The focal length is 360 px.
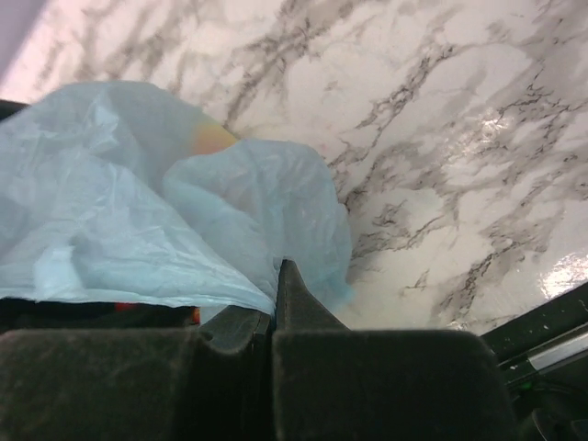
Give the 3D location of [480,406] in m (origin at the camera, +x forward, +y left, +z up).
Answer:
(0.030, -0.016, -0.016)

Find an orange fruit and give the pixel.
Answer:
(213, 138)

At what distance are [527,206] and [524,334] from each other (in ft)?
0.331

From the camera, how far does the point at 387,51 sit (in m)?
0.319

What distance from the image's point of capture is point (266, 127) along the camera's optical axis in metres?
0.379

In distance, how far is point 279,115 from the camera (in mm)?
372

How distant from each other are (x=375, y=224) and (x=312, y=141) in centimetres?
10.2

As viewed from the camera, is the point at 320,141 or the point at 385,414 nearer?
the point at 385,414

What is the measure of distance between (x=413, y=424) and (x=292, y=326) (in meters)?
0.056

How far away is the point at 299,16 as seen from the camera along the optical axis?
1.174ft

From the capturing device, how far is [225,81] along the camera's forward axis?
402 millimetres

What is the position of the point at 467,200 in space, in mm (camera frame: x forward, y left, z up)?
(294, -140, 18)

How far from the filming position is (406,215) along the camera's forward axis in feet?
1.039

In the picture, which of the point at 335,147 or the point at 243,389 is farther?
the point at 335,147

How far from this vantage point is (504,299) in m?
0.283

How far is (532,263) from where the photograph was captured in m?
0.274

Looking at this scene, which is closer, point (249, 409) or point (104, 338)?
point (104, 338)

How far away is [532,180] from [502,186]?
0.068 feet
